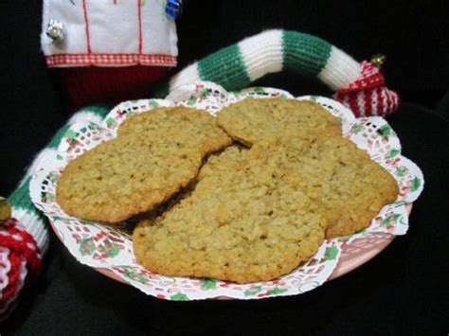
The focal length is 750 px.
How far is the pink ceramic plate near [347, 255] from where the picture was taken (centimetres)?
40.2 cm
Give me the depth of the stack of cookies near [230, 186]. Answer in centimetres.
42.7 cm
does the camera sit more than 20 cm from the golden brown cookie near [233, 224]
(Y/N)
Y
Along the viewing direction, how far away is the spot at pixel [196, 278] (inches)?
15.3 in
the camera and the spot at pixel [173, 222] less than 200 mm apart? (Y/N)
N
